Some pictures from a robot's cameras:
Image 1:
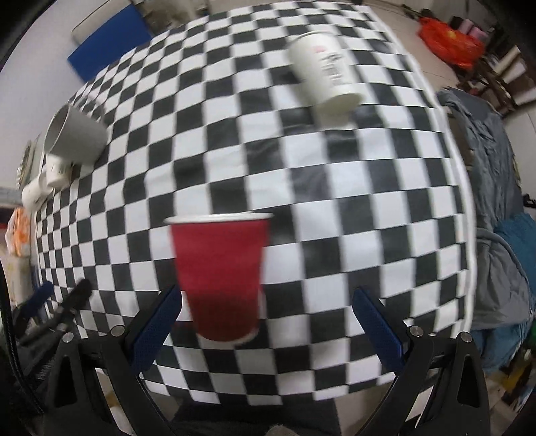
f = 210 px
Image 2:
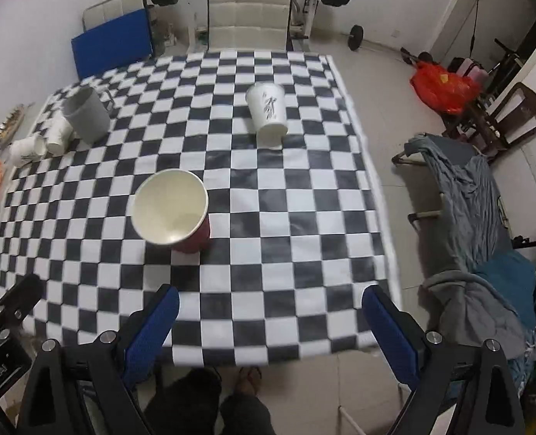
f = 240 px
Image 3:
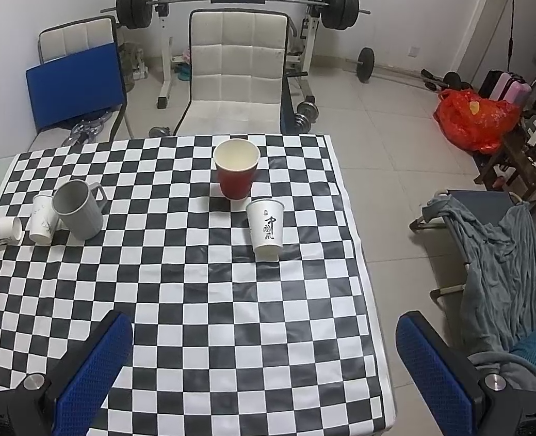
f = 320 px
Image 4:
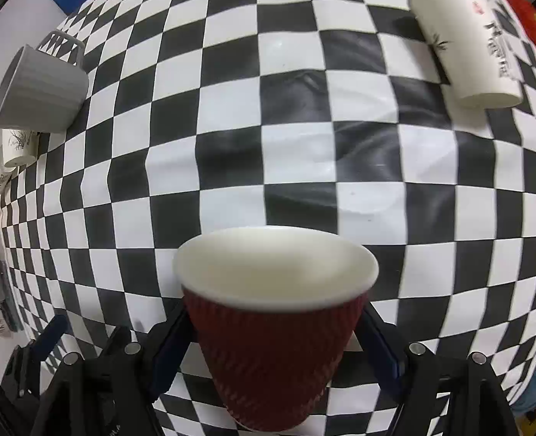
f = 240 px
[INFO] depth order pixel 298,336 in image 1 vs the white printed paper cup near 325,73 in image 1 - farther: pixel 298,336 in image 1
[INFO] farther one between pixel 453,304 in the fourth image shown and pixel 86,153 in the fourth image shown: pixel 86,153 in the fourth image shown
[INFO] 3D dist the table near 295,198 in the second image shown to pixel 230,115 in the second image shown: 21.7 cm
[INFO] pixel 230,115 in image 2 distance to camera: 44.4 cm
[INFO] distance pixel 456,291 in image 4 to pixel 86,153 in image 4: 34.9 cm
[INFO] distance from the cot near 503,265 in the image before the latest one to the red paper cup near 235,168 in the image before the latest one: 146.4 cm
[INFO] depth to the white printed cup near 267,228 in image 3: 59.0 cm
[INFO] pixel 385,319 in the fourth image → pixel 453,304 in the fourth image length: 6.0 cm
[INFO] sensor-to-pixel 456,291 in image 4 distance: 13.2 cm
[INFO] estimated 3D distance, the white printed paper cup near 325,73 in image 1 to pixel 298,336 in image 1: 28.7 cm
